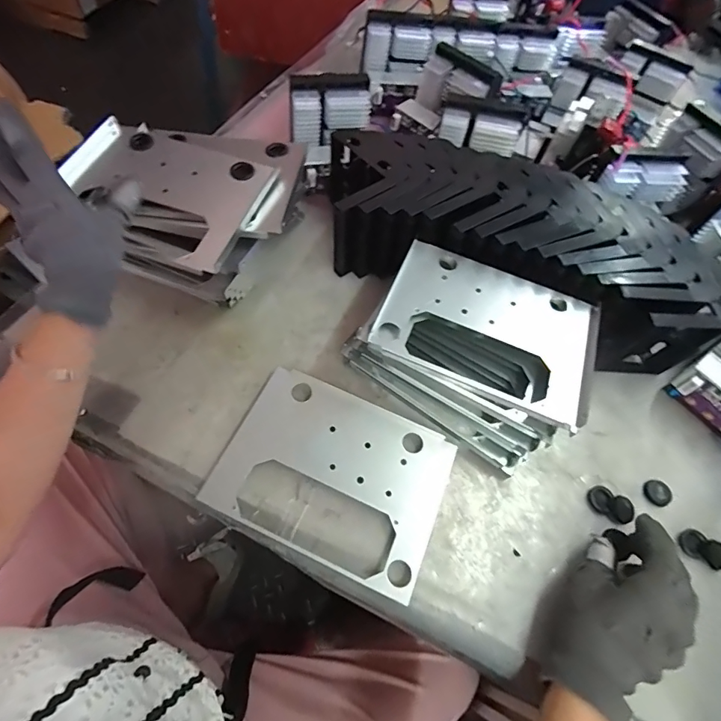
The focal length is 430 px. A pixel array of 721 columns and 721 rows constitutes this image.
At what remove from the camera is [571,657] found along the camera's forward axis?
326 millimetres

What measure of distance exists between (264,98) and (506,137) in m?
0.388

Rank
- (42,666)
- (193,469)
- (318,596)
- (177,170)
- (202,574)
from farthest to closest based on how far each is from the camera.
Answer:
(318,596), (202,574), (177,170), (193,469), (42,666)

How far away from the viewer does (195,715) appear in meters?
0.327

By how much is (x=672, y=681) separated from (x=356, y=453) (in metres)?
0.323

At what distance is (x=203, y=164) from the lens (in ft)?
1.460

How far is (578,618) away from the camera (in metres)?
0.336

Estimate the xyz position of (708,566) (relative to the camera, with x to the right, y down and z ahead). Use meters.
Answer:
(0.321, 0.190, 0.413)

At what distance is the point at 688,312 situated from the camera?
424mm

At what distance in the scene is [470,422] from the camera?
433 mm

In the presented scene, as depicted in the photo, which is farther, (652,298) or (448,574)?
(652,298)

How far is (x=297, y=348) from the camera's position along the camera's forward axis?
1.550 feet

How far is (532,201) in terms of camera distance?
1.535ft

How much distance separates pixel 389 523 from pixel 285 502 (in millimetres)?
95

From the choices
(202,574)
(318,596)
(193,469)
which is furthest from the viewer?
(318,596)

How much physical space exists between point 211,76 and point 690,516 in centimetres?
180.7

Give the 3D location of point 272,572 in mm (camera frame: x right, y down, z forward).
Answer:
(-206, 494, 1012)

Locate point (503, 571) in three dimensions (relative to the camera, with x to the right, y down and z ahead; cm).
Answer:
(12.6, 18.5, 38.8)

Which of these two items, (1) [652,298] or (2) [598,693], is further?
(1) [652,298]

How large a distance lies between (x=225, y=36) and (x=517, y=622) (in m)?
1.507

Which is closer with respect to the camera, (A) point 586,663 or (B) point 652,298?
(A) point 586,663

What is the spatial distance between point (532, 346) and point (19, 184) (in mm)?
462

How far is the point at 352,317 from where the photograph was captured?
498 millimetres
